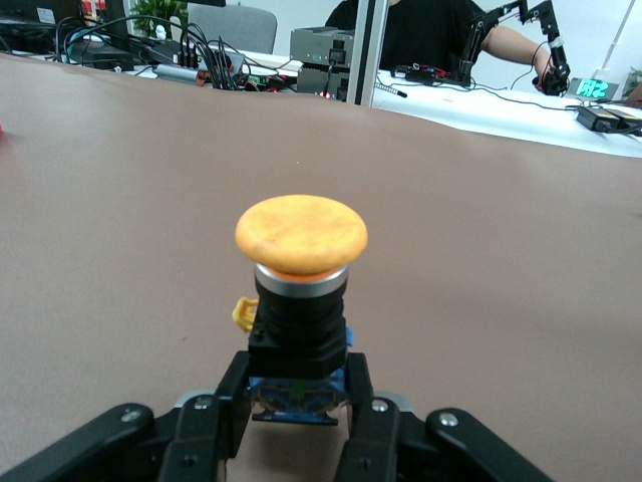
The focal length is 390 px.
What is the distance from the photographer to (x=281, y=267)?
0.100m

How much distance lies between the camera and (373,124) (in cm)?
59.7

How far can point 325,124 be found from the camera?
0.575 m

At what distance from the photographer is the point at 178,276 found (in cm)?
24.5

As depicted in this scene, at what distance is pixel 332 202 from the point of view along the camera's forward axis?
0.388 feet

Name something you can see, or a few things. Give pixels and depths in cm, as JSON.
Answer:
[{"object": "button", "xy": [302, 234], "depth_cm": 10.5}]

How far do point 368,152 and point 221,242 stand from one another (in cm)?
26.4

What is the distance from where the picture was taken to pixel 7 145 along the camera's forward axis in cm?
39.9

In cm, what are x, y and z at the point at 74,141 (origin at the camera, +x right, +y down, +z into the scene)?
(-27.7, -11.6, 42.7)

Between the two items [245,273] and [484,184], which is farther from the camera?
[484,184]

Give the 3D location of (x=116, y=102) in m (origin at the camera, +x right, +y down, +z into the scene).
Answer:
(-0.309, -0.212, 0.575)

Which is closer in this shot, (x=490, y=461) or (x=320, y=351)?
(x=490, y=461)

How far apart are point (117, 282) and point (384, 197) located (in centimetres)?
24.2

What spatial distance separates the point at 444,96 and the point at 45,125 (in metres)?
0.814

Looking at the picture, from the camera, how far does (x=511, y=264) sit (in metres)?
0.294

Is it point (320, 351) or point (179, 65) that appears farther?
point (179, 65)

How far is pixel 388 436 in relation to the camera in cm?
10.2

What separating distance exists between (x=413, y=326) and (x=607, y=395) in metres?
0.101
